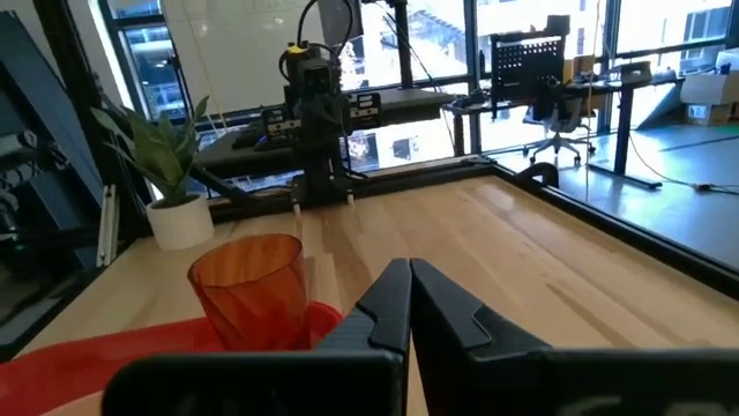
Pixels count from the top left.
[INFO] the spot at pixel <5, 372> depth value: 35.7 centimetres
[INFO] which farther the spot at pixel <477, 73> vs the spot at pixel <184, 145>: The spot at pixel <477, 73>
[INFO] the spot at pixel <419, 142> to the spot at pixel <184, 145> dist: 279.6 centimetres
[INFO] closer to viewer the spot at pixel <119, 322> vs the spot at pixel <400, 135>: The spot at pixel <119, 322>
[INFO] the spot at pixel <419, 142> range from camera: 328.9 centimetres
[INFO] camera-to-spot at pixel <282, 288> distance: 28.1 centimetres
